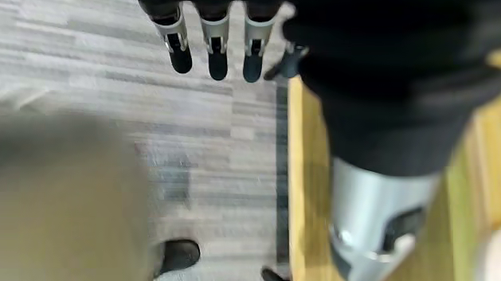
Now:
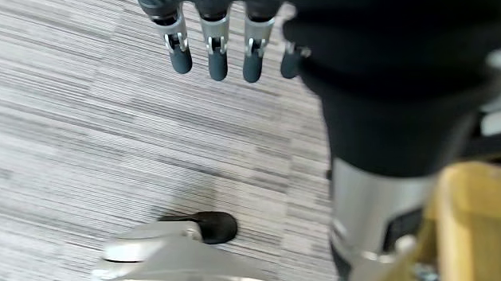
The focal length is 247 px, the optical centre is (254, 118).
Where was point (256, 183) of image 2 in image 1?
[204, 90]
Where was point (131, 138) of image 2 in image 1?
[71, 57]
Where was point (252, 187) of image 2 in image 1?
[201, 93]
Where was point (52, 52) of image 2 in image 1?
out of view
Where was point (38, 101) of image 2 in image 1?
out of view
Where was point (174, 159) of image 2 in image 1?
[122, 74]
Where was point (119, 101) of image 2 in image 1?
[52, 22]
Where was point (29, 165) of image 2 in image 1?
out of view
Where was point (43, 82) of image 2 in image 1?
out of view
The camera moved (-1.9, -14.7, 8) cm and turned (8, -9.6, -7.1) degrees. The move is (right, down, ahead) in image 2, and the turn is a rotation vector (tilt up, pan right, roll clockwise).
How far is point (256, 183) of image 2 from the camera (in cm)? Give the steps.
In image 1: (204, 90)
Lens distortion: small
Without the rotation = (204, 90) rotated by (-8, 9.6, 7.1) degrees = (248, 122)
Disparity in y = 122 - 183 = -61 px
Pixels from centre = 122 - 118 = 4 px
Depth = (focal length * move down - pixels from centre * move ahead) / disparity = (247 * (-14.7) - 4 * 8) / (-61) = (-3630.9 - 32) / (-61) = -3662.9 / (-61) = 60.0 cm
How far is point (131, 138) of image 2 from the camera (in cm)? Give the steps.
In image 1: (71, 57)
Lens distortion: small
Without the rotation = (71, 57) rotated by (-8, 9.6, 7.1) degrees = (138, 80)
Disparity in y = 80 - 138 = -58 px
Pixels from centre = 80 - 118 = -38 px
Depth = (focal length * move down - pixels from centre * move ahead) / disparity = (247 * (-14.7) - (-38) * 8) / (-58) = (-3630.9 - (-304)) / (-58) = -3326.9 / (-58) = 57.4 cm
